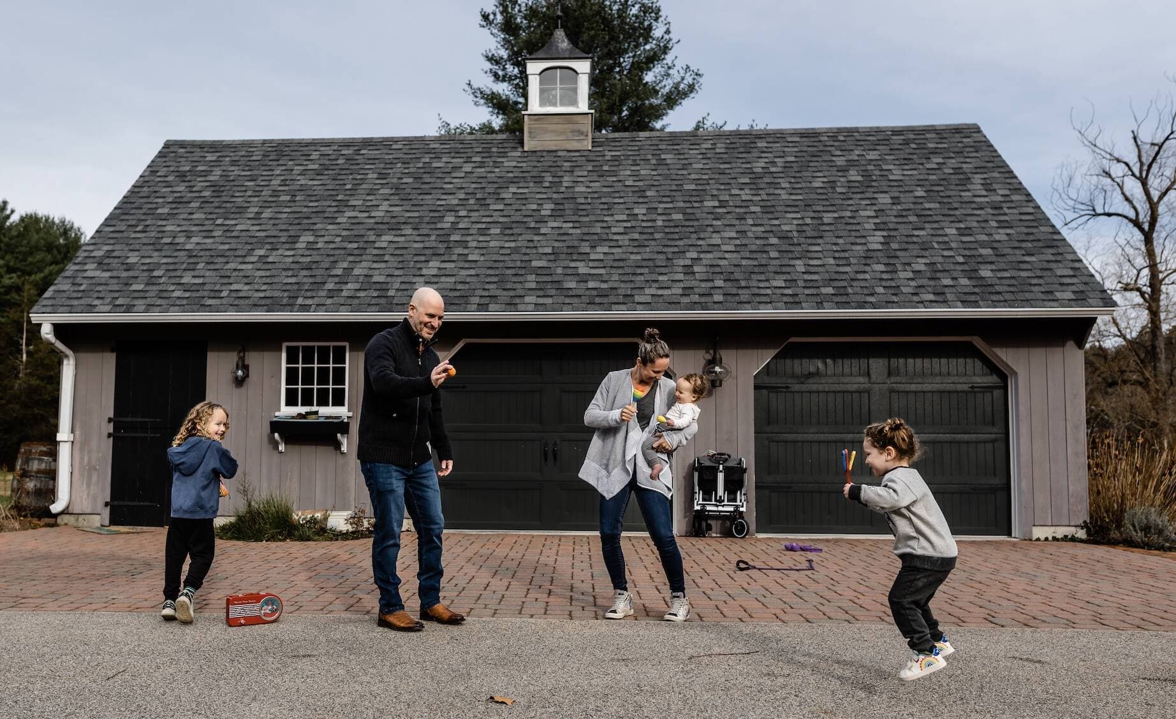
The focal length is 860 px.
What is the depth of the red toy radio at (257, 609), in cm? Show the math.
Edges: (225, 611), (283, 606)
Real size: about 31.0 cm
Apparent size = sqrt((283 - 225)^2 + (611 - 606)^2) = 58 px
Depth = focal length * real size / apparent size = 860 * 31.0 / 58 = 459.7 cm
